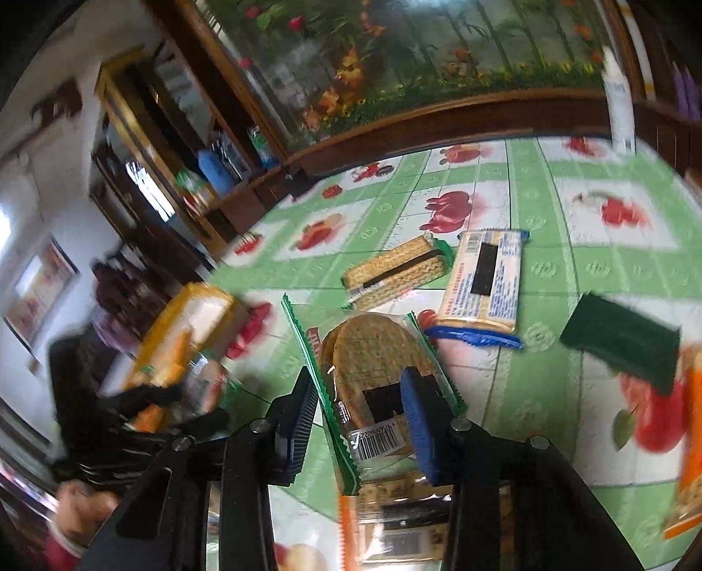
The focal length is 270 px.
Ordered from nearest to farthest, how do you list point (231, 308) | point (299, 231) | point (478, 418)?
point (478, 418)
point (231, 308)
point (299, 231)

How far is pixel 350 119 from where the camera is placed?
113.2cm

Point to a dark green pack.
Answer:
[621,339]

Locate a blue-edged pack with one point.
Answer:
(484, 286)

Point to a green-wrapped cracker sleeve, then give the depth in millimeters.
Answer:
(395, 270), 238 millimeters

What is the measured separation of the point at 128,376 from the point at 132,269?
0.672 metres

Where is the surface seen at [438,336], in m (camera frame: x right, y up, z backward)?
(0.065, -0.037, -0.191)

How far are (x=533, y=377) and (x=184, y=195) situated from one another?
2.327 meters

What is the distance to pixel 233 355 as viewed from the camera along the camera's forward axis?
0.299m

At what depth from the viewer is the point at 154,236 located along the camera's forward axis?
0.964 metres

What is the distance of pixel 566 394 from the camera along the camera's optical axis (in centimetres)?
11.6

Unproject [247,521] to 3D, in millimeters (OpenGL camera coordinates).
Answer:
(-22, -49, -38)

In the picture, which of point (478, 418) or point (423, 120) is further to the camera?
point (423, 120)

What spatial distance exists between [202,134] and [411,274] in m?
2.444

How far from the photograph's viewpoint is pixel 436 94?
91.3 centimetres

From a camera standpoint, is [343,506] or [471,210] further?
[471,210]

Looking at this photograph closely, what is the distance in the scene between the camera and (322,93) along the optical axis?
108.1cm

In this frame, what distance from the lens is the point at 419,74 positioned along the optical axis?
881mm

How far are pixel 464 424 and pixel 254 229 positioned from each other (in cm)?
62.7

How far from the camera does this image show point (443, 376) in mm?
157
